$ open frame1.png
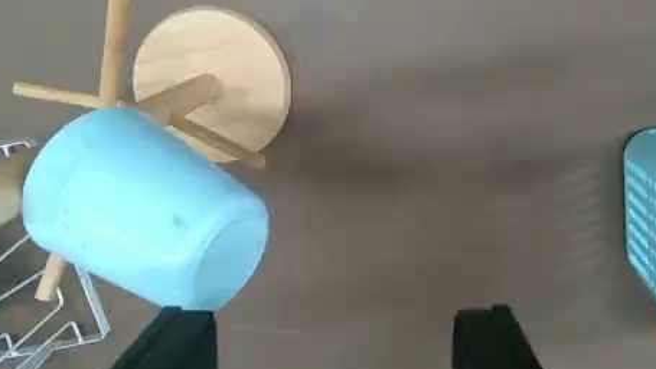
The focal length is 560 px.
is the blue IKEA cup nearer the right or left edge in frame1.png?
Left
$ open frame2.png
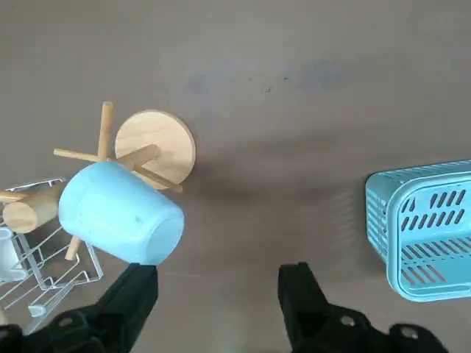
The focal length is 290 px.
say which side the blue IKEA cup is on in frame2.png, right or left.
Left
